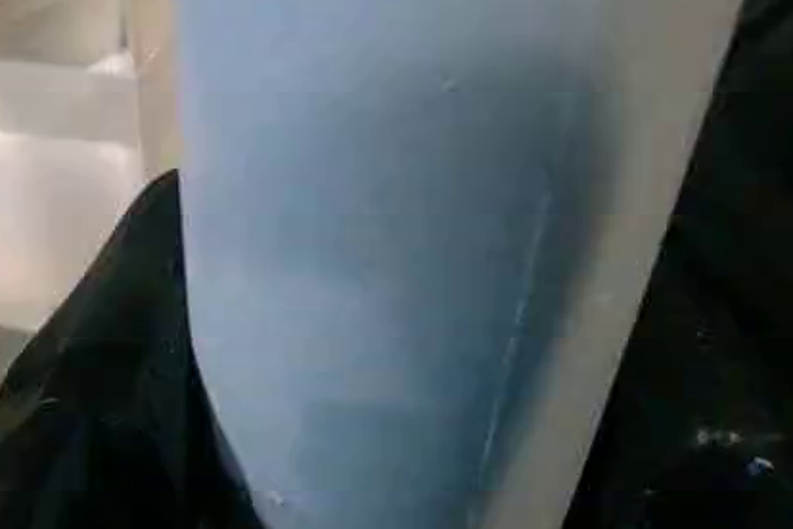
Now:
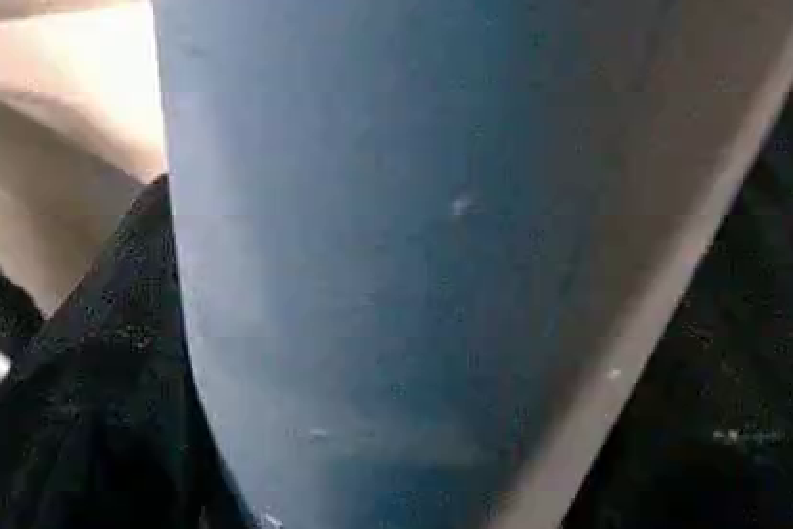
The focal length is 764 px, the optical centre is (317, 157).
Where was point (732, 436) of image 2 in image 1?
on the gripper
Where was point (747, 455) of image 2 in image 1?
on the gripper
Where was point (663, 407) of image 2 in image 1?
on the gripper
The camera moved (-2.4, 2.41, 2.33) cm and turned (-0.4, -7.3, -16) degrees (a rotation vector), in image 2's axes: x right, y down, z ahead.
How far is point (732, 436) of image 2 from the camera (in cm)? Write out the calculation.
Same point in image 1: it moves with the camera, so can't triangulate
Depth ≈ 6.2 cm
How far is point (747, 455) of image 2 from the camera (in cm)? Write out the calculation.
Same point in image 1: it moves with the camera, so can't triangulate
Depth ≈ 6.0 cm
